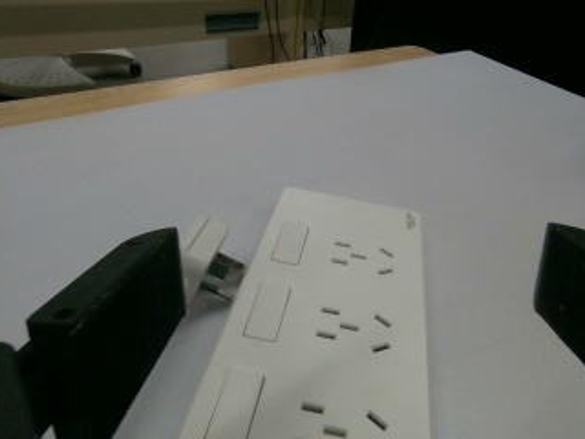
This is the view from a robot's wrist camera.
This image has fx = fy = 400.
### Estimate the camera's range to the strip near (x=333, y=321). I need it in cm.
17.0 cm

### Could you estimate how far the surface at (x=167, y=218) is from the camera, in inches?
9.8 in

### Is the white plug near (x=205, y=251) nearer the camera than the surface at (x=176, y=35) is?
Yes

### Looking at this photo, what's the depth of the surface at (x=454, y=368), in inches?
7.2 in

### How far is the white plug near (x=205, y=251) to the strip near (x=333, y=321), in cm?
6.6 cm

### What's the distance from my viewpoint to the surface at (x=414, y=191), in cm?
29.3 cm

